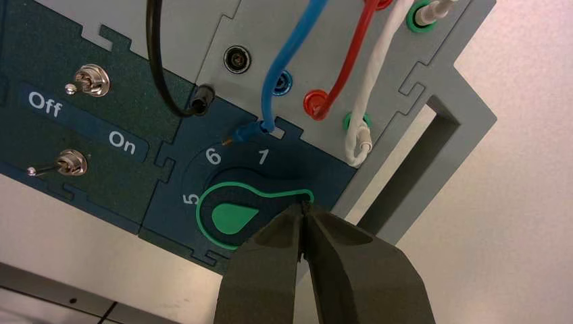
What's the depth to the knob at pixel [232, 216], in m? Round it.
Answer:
0.15
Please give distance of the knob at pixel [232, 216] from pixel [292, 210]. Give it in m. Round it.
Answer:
0.04
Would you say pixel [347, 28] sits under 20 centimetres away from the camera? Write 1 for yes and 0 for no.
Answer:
1
